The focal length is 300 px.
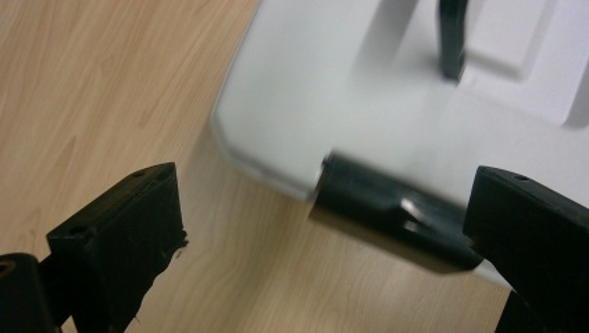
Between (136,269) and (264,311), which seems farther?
(264,311)

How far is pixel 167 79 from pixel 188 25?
5.6cm

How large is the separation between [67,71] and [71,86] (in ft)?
0.053

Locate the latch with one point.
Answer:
(393, 219)

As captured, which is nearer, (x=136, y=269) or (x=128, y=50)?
(x=136, y=269)

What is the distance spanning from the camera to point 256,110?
0.126m

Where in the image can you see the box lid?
[361, 89]

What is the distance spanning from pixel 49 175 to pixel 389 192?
0.311 metres

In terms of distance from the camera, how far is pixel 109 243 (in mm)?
62

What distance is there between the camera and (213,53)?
281 millimetres

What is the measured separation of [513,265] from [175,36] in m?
0.306

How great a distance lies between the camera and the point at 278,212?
26.5cm

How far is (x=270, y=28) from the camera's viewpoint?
0.130m

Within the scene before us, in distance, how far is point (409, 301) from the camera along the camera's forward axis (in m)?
0.252

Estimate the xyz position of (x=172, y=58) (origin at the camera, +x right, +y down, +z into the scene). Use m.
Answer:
(-0.114, -0.101, 0.282)

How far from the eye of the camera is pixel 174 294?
10.35 inches

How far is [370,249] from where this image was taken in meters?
0.257

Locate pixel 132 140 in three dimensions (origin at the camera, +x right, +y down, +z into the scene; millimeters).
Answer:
(-150, -24, 277)

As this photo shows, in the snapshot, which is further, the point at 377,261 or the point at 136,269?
the point at 377,261
